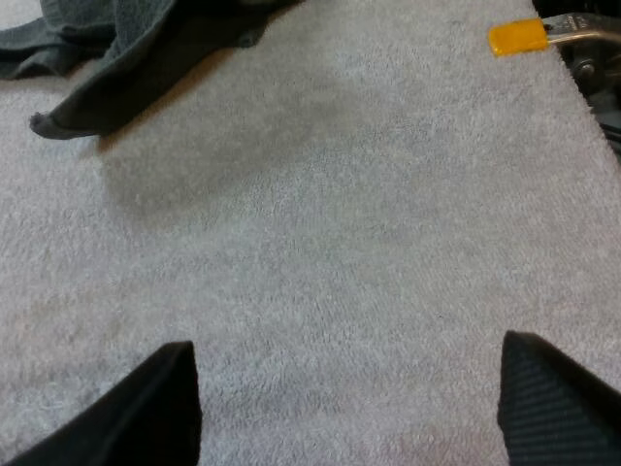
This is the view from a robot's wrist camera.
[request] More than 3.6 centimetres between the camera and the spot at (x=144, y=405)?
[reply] yes
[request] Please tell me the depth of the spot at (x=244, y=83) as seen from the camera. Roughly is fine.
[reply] approx. 37 centimetres
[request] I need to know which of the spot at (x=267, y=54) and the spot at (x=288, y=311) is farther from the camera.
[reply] the spot at (x=267, y=54)
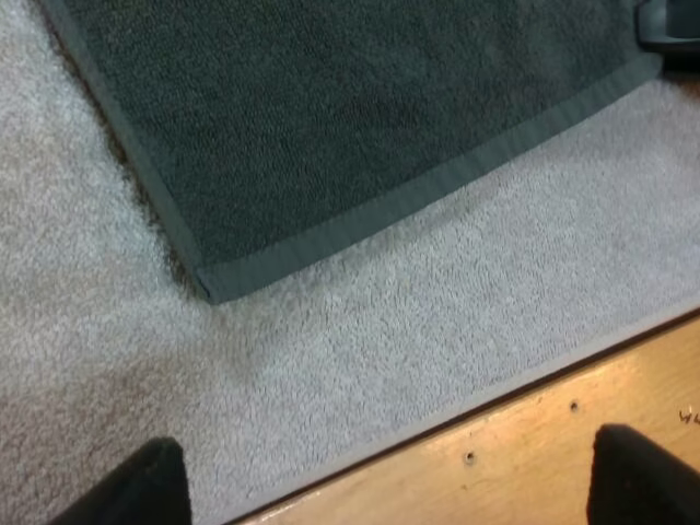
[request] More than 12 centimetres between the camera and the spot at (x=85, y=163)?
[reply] yes
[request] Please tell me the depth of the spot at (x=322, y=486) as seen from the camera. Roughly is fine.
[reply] approx. 28 centimetres
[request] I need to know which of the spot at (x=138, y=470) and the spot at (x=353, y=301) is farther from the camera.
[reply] the spot at (x=353, y=301)
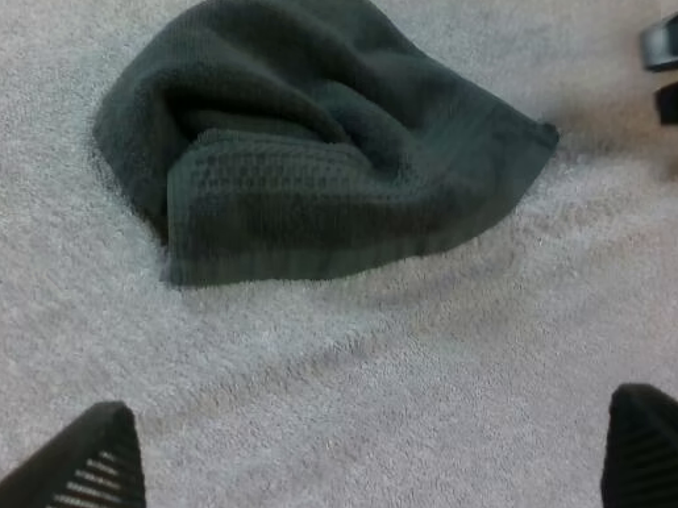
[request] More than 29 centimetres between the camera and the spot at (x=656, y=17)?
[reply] yes
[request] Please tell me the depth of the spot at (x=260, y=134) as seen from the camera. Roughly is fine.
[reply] approx. 42 centimetres
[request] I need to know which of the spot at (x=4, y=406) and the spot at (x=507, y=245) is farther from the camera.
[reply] the spot at (x=507, y=245)
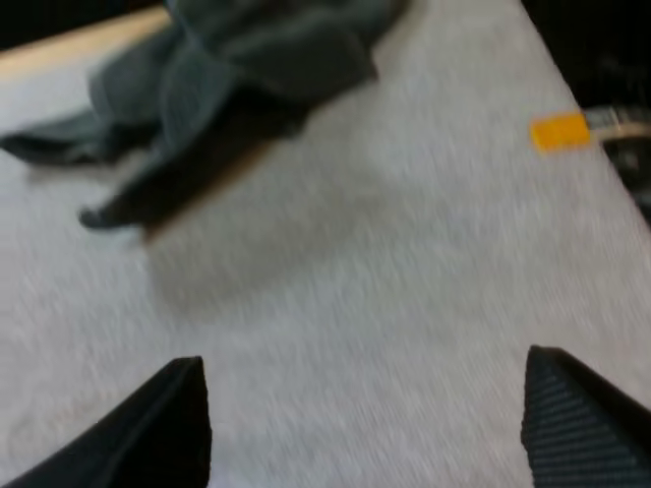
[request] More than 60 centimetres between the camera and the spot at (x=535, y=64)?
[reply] no
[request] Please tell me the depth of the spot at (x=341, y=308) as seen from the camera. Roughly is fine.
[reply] approx. 33 centimetres
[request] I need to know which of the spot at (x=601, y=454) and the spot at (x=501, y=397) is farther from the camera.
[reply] the spot at (x=501, y=397)
